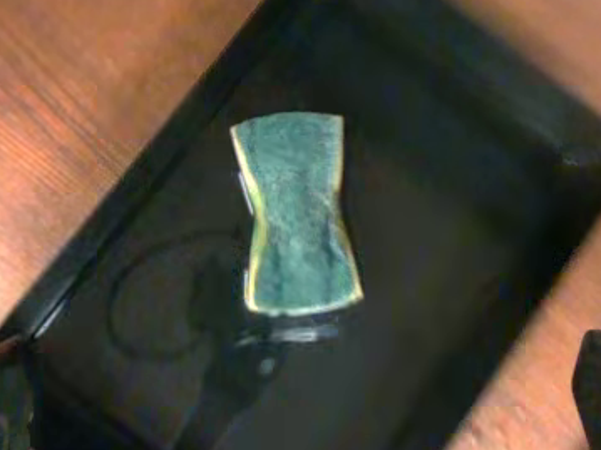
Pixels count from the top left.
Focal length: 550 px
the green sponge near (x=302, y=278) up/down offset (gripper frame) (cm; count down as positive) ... 8
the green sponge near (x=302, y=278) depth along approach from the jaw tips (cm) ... 13
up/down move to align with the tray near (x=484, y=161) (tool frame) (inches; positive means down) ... 2
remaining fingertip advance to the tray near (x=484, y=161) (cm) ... 19
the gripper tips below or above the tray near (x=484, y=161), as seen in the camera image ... below
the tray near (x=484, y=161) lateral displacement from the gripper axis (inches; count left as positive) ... -4
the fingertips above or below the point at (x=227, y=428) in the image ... above
